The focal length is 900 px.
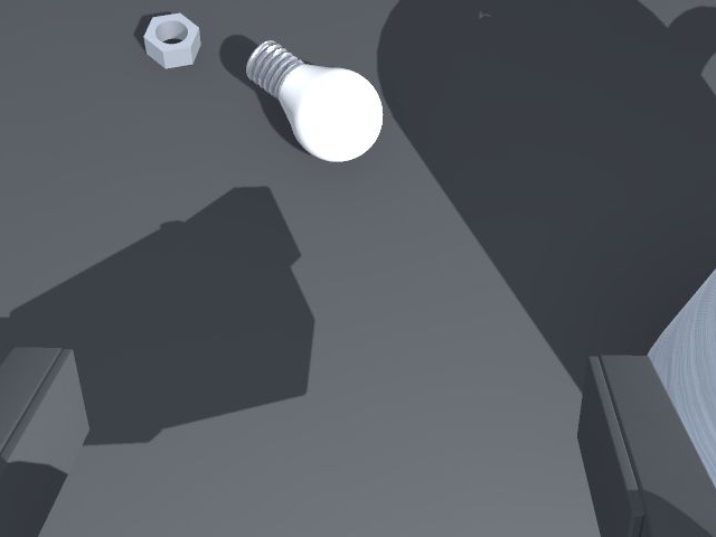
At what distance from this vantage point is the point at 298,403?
0.202m

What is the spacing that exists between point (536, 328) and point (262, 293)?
6.6 centimetres

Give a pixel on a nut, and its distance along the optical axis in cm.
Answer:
[171,30], 25.0 cm

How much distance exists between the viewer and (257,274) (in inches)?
8.57

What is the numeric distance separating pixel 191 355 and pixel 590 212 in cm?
10.8

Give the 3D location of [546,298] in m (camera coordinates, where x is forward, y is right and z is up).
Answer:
(0.220, 0.046, -0.007)

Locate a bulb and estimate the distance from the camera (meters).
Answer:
(320, 102), 0.218 meters

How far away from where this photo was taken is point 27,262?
0.215m

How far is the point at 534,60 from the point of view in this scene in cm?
26.0

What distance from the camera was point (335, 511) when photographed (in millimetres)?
191

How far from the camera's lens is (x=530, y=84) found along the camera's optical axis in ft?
0.837

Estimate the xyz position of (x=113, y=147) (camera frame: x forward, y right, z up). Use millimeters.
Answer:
(233, -62, 31)

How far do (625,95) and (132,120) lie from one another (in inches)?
5.39

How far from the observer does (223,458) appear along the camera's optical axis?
19.5 centimetres

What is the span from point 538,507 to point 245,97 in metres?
0.130

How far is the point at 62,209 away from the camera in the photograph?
0.222 metres

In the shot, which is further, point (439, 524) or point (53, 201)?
point (53, 201)
